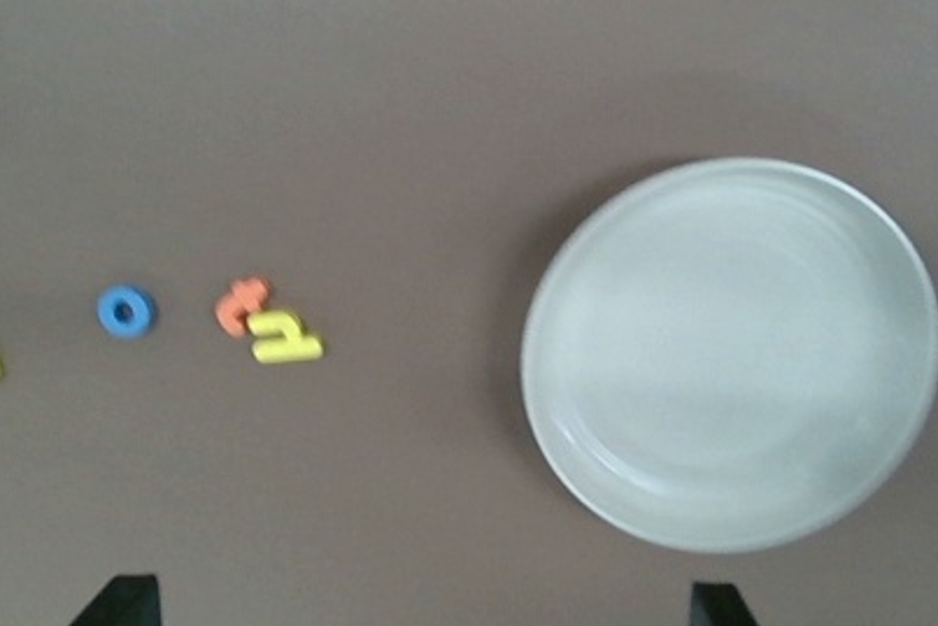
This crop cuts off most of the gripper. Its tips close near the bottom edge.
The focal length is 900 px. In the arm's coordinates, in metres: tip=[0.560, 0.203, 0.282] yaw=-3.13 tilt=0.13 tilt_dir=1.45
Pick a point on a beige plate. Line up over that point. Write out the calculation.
Beige plate: pixel (729, 352)
Going straight down, the gripper lands at: (473, 253)
Offset right in the image ≈ 0.126 m
Offset up in the image ≈ -0.051 m
Image right, in the arm's axes = (cos(yaw), sin(yaw)) = (cos(-3.13), sin(-3.13)) = (-1.000, -0.012)
Image up, in the arm's axes = (-sin(yaw), cos(yaw)) = (0.012, -1.000)
Move = offset right · image right + offset up · image up = 0.126 · (-1.000, -0.012) + (-0.051) · (0.012, -1.000) = (-0.127, 0.049) m
Goal = tip + move = (0.560, 0.203) + (-0.127, 0.049) = (0.433, 0.252) m
Length of the move = √((-0.127)² + 0.049²) = 0.136 m
Lined up to begin with (within 0.02 m)? 0.136 ≥ 0.02, so no
